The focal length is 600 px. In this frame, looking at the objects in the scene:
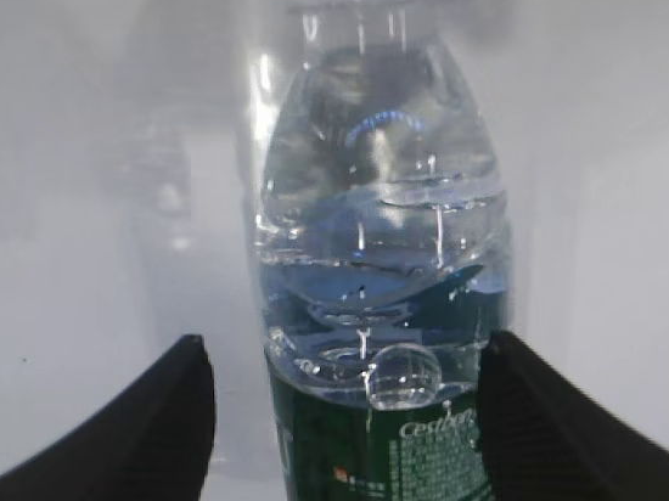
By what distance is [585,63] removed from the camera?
0.154 m

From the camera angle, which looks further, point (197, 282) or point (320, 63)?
point (197, 282)

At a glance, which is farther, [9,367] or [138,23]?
[9,367]

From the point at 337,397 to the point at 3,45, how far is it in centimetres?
11.2

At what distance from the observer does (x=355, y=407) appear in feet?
0.420

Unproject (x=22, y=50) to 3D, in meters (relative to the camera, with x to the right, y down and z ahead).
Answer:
(-0.073, -0.047, 0.142)

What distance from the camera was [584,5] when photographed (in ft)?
0.483

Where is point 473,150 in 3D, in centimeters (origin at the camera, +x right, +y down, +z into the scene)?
(3.8, -2.7, 16.1)

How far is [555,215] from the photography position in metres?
0.174

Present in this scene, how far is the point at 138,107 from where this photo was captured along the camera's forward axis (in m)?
0.150

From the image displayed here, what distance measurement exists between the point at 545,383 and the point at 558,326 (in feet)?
0.348

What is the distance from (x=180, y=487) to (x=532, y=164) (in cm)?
12.2

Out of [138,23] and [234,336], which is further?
[234,336]

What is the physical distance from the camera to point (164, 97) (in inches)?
5.89

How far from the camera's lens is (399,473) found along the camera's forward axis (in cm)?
13.4

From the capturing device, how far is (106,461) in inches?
3.00

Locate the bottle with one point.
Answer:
(378, 274)
